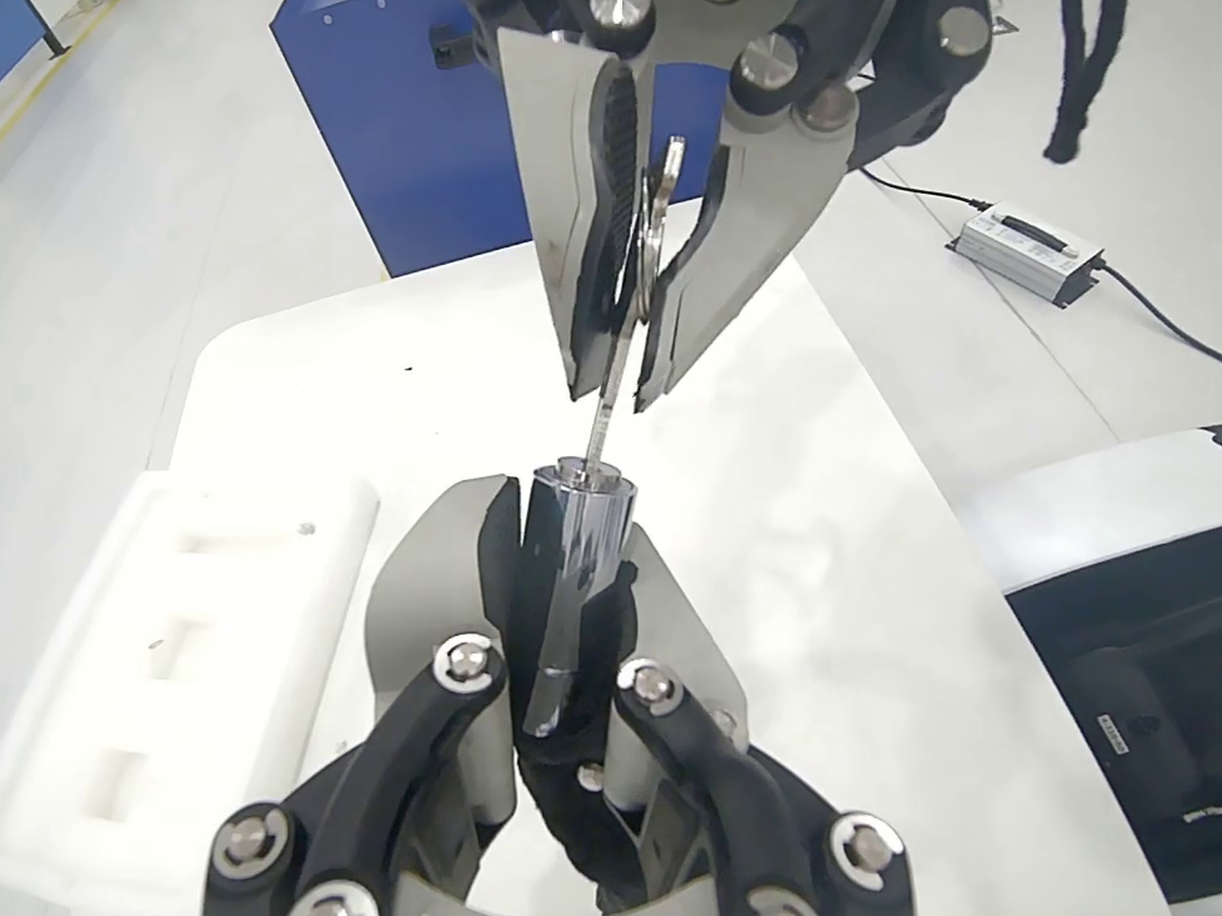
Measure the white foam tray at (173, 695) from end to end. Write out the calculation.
True span ≈ 28.1 cm
Edge pixels: (82, 908), (269, 493)
Span in pixels = sqrt((269 - 82)^2 + (908 - 493)^2) = 455 px
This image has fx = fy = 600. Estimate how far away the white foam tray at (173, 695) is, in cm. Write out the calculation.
Distance = focal length * true span / span in pixels = 600 * 28.1 / 455 = 37.1 cm
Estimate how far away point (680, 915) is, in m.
0.062
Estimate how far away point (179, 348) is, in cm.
168.6
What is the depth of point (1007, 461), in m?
1.061
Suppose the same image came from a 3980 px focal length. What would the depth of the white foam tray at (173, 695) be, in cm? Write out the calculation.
Distance = focal length * true span / span in pixels = 3980 * 28.1 / 455 = 245.8 cm
